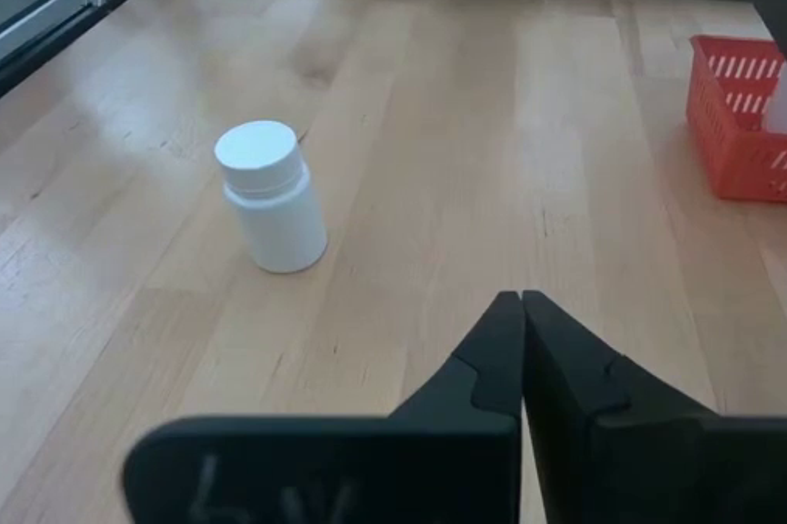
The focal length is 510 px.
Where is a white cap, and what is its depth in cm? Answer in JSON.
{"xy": [258, 157], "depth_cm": 22.3}
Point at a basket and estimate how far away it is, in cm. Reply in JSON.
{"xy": [766, 166], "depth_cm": 28.7}
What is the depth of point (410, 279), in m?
0.27
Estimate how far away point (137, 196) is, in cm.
30.3
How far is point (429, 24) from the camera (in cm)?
46.9
